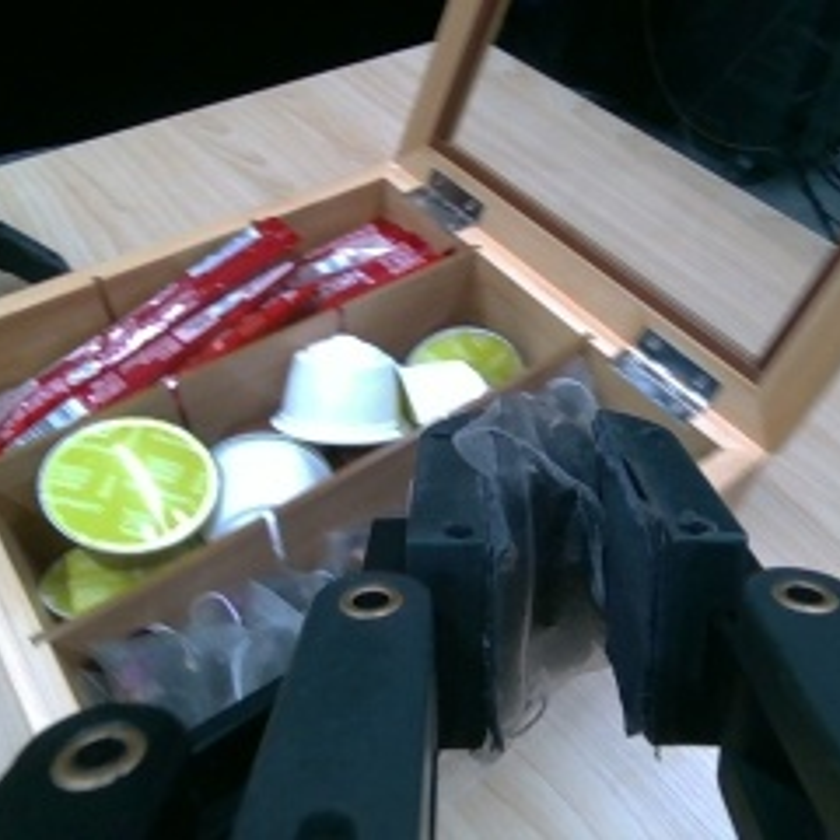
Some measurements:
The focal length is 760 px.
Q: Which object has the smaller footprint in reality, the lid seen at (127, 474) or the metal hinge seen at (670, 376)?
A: metal hinge
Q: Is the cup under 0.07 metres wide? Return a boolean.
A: True
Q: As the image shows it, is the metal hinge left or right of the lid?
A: right
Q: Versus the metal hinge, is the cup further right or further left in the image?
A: left
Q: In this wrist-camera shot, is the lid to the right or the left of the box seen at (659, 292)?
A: left
